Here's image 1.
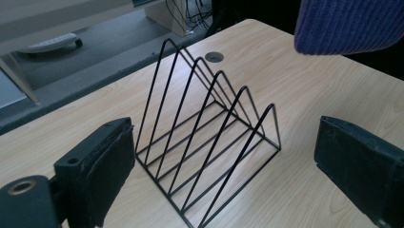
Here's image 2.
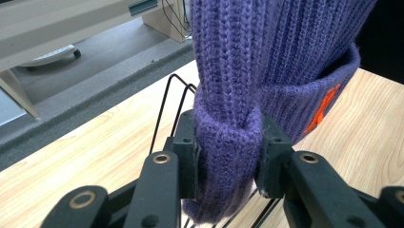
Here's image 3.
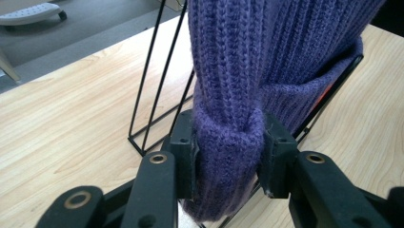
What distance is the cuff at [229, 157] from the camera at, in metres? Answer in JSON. {"answer_m": 0.080}
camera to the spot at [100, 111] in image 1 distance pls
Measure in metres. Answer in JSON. {"answer_m": 0.413}
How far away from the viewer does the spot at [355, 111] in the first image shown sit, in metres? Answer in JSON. {"answer_m": 0.408}
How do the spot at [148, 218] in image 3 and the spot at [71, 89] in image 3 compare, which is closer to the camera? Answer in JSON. {"answer": "spot at [148, 218] in image 3"}
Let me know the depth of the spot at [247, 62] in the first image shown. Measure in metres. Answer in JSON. {"answer_m": 0.517}
